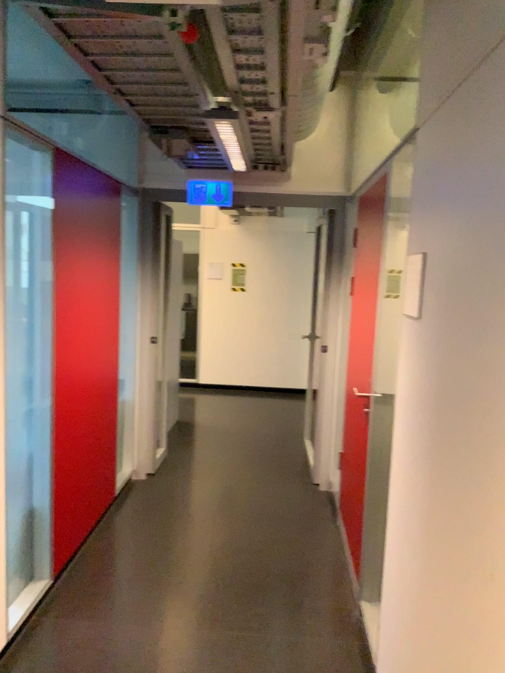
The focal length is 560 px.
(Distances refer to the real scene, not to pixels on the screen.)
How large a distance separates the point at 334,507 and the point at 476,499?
2366 millimetres

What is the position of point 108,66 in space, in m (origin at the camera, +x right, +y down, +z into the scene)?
(-0.50, -0.92, 1.97)

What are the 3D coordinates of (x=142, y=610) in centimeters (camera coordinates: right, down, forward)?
(-52, 133, 266)

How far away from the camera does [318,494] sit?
407 cm

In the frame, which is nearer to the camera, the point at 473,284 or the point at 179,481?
the point at 473,284

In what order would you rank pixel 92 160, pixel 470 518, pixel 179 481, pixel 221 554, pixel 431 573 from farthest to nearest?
pixel 179 481 > pixel 92 160 > pixel 221 554 > pixel 431 573 > pixel 470 518

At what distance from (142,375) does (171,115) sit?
204 cm

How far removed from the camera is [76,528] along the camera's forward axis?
9.92 feet

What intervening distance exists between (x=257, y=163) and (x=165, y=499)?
2330 millimetres

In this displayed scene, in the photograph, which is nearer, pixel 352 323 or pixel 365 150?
pixel 352 323

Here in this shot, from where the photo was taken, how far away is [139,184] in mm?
4070

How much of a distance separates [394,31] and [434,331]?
2.20m

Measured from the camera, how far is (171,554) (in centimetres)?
316

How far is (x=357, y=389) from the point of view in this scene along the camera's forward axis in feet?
10.7

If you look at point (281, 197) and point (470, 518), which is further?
point (281, 197)

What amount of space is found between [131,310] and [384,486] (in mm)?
2069

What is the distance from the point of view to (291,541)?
336 centimetres

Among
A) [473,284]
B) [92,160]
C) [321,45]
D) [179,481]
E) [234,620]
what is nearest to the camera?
[473,284]

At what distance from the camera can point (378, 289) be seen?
257cm

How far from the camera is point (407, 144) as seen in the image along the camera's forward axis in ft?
8.16

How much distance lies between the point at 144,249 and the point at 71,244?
129 centimetres

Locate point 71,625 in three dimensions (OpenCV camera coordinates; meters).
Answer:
(-0.81, 1.33, 2.51)

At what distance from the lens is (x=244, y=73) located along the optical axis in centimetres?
195
